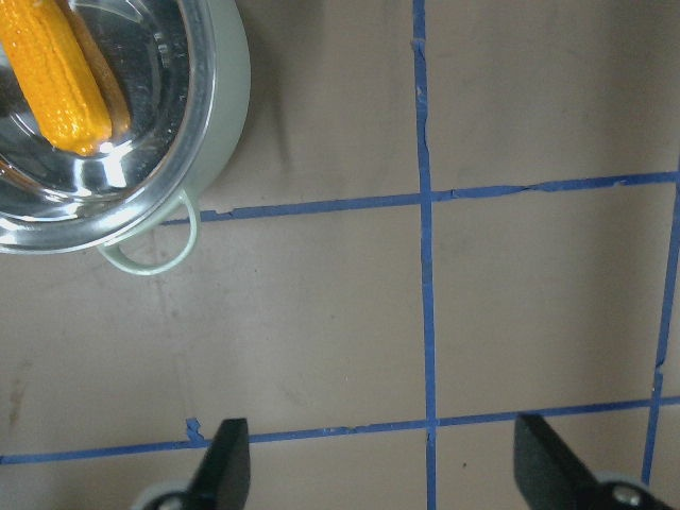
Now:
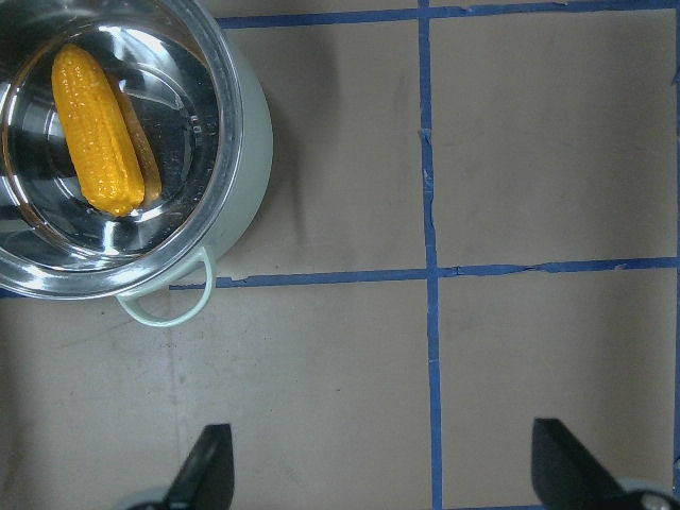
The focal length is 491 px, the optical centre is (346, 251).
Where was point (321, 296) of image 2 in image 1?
[311, 226]
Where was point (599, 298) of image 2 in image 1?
[595, 216]
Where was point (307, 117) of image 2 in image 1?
[286, 28]
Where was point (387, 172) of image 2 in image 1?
[376, 90]
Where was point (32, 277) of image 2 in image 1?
[4, 231]
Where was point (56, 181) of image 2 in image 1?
[13, 117]
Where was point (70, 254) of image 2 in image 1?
[41, 198]
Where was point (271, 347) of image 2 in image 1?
[263, 279]
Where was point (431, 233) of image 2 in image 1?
[425, 155]
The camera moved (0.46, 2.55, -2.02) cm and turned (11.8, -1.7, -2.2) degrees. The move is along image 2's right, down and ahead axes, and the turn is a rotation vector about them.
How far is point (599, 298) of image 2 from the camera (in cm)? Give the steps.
In image 1: (595, 216)
Lens distortion: small
With the camera's turn undone = (595, 216) rotated by (-11.8, 1.7, 2.2) degrees = (615, 328)
Disparity in y = 328 − 298 = 30 px
Pixels from centre = 328 − 251 = 77 px
Depth = (focal length × move down − pixels from centre × move ahead) / disparity = (491 × 2.55 − 77 × (-2.02)) / 30 = (1252.05 − (-155.54)) / 30 = 1407.59 / 30 = 46.9 cm
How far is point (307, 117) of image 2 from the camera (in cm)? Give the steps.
In image 1: (286, 28)
Lens distortion: small
With the camera's turn undone = (286, 28) rotated by (-11.8, 1.7, 2.2) degrees = (310, 140)
Disparity in y = 140 − 117 = 23 px
Pixels from centre = 140 − 251 = -111 px
Depth = (focal length × move down − pixels from centre × move ahead) / disparity = (491 × 2.55 − (-111) × (-2.02)) / 23 = (1252.05 − 224.22) / 23 = 1027.83 / 23 = 44.7 cm
